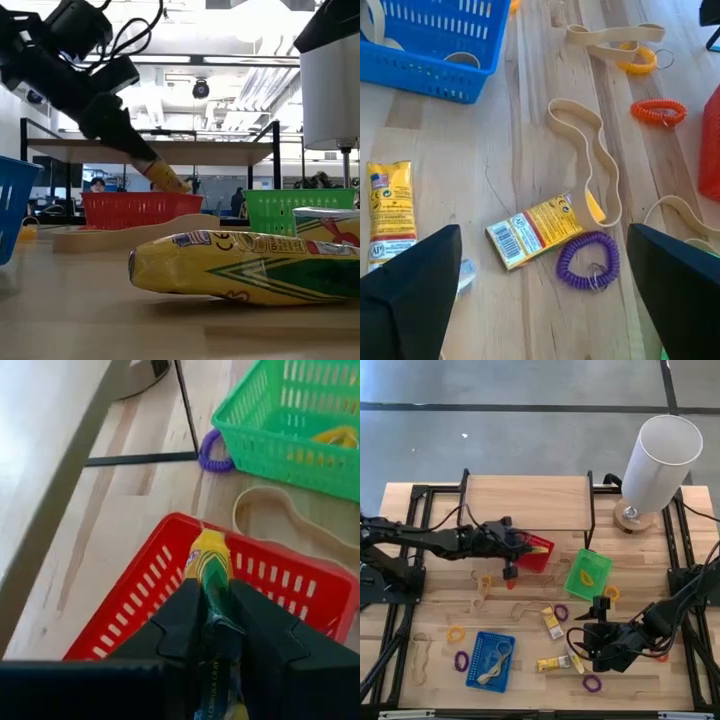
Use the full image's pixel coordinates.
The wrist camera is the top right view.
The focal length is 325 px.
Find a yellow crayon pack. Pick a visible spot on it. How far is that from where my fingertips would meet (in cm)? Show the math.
Where the fingertips would meet: at (552, 234), depth ≈ 10.9 cm
Yellow crayon pack: at (391, 214), depth ≈ 22.9 cm
Forward = object depth − fingertip depth = 22.9 − 10.9 = 12.0 cm
Right of the fingertips ≈ -10.3 cm
Down from the fingertips ≈ 0.6 cm
Straight-line distance = √(forward² + right² + down²) = √(12.0² + (-10.3)² + 0.6²) = 15.8 cm
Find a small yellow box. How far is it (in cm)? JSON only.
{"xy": [534, 230], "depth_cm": 25.5}
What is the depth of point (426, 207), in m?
0.26
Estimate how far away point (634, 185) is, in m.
0.31
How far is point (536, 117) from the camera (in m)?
0.33
